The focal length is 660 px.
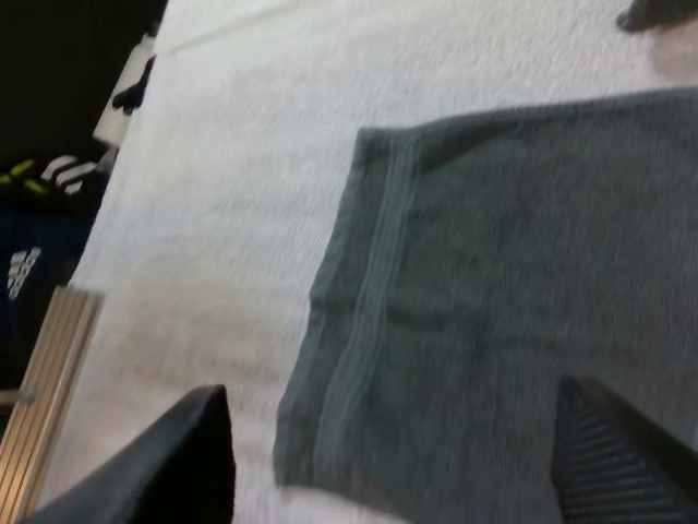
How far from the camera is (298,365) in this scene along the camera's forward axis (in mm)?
489

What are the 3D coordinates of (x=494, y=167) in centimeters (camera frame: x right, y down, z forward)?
(9.1, -6.9, 44.2)

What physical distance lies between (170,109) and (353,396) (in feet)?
1.438

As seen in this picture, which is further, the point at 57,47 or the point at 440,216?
the point at 57,47

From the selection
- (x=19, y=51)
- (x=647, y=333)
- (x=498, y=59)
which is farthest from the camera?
(x=19, y=51)

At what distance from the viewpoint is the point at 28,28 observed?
0.959 m

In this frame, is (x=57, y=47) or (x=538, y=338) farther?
(x=57, y=47)

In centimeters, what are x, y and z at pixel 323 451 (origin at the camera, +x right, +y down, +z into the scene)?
(-2.3, 12.1, 44.8)

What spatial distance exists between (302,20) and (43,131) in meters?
0.578

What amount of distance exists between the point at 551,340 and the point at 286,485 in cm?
20.8

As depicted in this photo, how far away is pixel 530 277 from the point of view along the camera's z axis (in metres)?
0.398

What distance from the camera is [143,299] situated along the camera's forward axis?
0.642 meters

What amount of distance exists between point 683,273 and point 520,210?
0.105 m

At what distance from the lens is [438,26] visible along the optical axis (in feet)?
1.706

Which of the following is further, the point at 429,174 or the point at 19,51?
the point at 19,51

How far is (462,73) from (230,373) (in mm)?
291

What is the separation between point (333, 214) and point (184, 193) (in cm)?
20.8

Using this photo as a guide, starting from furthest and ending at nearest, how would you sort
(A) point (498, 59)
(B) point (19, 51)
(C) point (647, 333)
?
(B) point (19, 51) > (A) point (498, 59) > (C) point (647, 333)

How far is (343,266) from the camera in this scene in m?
0.496

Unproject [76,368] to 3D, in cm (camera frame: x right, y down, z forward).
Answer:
(-27.9, 9.6, 66.8)

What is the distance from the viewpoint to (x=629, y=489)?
0.349 ft

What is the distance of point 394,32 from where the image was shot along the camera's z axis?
55.0 centimetres

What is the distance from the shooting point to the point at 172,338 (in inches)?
23.33
